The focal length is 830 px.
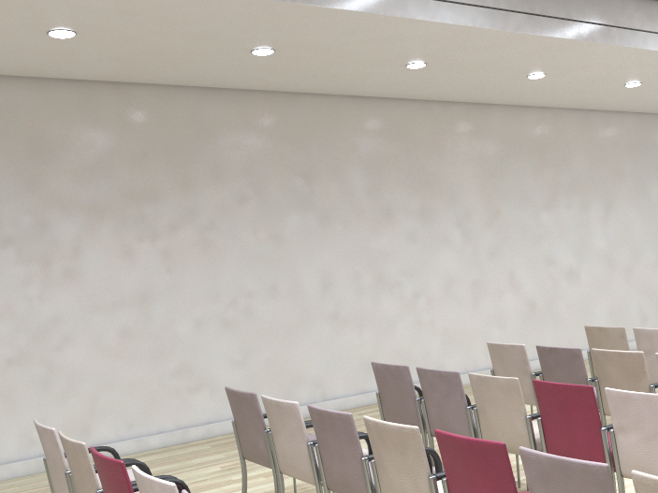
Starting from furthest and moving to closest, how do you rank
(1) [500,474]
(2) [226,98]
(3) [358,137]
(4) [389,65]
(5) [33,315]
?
(3) [358,137]
(2) [226,98]
(4) [389,65]
(5) [33,315]
(1) [500,474]

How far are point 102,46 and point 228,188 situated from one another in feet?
7.49

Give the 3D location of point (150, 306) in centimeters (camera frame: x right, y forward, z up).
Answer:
(-172, 806, -58)

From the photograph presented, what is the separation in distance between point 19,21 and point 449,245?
19.1ft

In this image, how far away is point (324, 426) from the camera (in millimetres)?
4565

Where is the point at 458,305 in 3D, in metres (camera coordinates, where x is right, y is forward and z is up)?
(1.60, 10.19, -0.73)

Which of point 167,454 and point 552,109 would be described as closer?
point 167,454

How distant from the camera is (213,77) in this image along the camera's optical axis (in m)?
8.02

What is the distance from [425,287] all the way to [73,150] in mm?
4343

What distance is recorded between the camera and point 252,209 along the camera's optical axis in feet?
28.6

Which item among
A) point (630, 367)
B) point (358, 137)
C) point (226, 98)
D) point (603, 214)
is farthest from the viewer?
point (603, 214)

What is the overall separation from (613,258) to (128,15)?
8.31 meters

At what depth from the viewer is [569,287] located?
11314 millimetres

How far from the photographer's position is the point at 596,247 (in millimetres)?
11659

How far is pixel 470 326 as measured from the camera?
10285mm

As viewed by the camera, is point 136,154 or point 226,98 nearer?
point 136,154

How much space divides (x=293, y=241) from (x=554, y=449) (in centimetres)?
460

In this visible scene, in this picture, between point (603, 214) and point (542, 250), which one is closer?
point (542, 250)

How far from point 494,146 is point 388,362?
3195 mm

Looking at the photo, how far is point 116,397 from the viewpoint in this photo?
25.7ft

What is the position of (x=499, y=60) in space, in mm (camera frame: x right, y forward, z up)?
(1668, 8093, 1822)

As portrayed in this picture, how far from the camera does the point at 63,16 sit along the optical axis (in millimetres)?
5835

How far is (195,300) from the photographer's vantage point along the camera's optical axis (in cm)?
832
